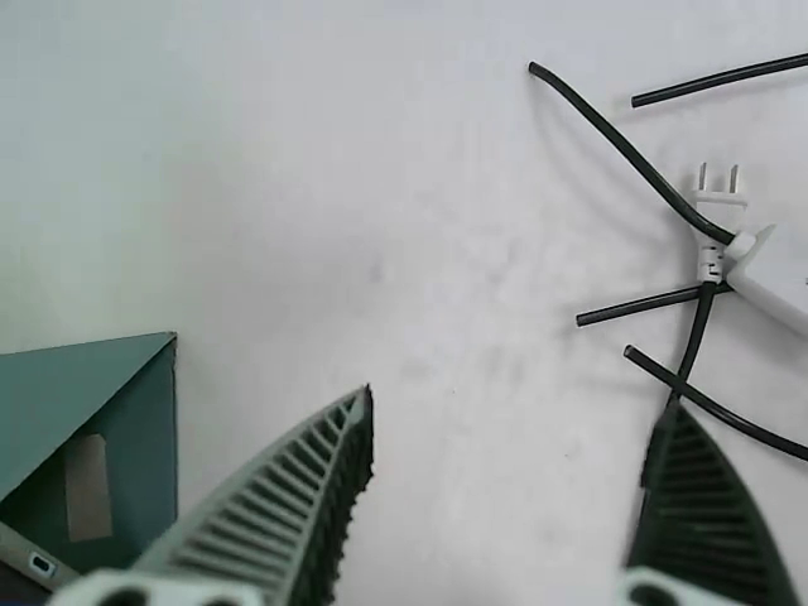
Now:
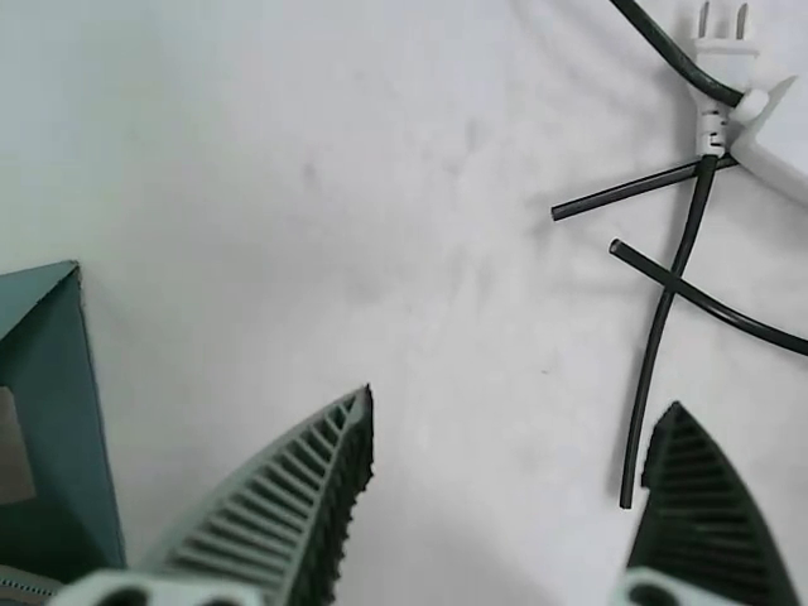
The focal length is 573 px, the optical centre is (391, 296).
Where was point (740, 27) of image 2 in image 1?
[733, 183]
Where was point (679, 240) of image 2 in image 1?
[685, 350]
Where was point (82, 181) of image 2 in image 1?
[190, 268]
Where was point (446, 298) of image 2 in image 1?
[484, 385]
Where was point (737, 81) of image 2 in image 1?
[730, 225]
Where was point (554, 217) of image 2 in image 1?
[579, 323]
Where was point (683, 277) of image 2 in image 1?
[688, 381]
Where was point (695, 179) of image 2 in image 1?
[697, 300]
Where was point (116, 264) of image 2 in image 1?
[209, 337]
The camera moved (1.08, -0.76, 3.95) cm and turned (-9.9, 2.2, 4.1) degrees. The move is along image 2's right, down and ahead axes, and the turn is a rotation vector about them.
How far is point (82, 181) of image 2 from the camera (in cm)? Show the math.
In image 1: (190, 268)
Lens distortion: small
Corrected for the turn = (190, 268) rotated by (9.9, -2.2, -4.1) degrees = (155, 182)
Parallax in x = 155 - 82 = 73 px
Pixels from centre = 155 - 391 = -236 px
Depth = (focal length × move right - pixels from centre × move ahead) / parallax = (573 × 1.08 - (-236) × 3.95) / 73 = (618.84 - (-932.2)) / 73 = 1551.04 / 73 = 21.2 cm
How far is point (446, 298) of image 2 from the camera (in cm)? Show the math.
In image 1: (484, 385)
Lens distortion: small
Corrected for the turn = (484, 385) rotated by (9.9, -2.2, -4.1) degrees = (463, 279)
Parallax in y = 279 - 298 = -19 px
Pixels from centre = 279 - 296 = -17 px
Depth = (focal length × move down - pixels from centre × move ahead) / parallax = (573 × (-0.76) - (-17) × 3.95) / (-19) = (-435.48 - (-67.15)) / (-19) = -368.33 / (-19) = 19.4 cm
